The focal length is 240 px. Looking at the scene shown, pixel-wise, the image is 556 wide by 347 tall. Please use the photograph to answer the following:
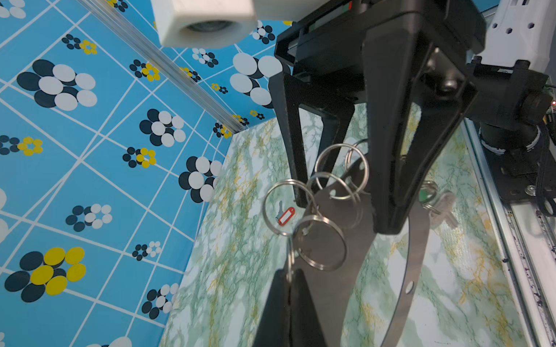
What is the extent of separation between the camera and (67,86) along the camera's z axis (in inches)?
23.28

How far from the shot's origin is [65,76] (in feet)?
1.933

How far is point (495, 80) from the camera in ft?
0.902

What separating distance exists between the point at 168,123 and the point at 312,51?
758mm

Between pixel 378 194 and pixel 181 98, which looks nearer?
pixel 378 194

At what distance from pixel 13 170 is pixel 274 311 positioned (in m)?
0.693

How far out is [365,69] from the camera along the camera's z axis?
9.4 cm

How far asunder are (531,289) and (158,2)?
1.445 ft

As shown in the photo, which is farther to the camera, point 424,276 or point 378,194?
point 424,276

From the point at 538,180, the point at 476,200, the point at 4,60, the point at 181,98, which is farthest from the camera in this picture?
the point at 181,98

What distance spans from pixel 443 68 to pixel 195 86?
0.859 meters

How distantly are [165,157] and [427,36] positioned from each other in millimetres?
789

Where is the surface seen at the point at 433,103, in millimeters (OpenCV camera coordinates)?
(77, -32, 115)

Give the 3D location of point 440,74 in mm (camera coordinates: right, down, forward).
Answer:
(71, -41, 100)

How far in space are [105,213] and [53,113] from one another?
24.5cm

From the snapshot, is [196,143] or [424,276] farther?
[196,143]

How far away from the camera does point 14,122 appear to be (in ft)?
1.712

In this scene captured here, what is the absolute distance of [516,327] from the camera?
0.952 feet

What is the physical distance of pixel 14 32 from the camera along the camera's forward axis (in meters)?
0.525

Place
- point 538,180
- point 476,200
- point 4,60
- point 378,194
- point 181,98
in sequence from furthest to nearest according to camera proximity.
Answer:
point 181,98 > point 4,60 > point 476,200 > point 538,180 > point 378,194

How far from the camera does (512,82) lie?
25.9 cm

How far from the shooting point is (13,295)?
0.510m

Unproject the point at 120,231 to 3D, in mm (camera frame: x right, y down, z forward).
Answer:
(-395, 131, 651)
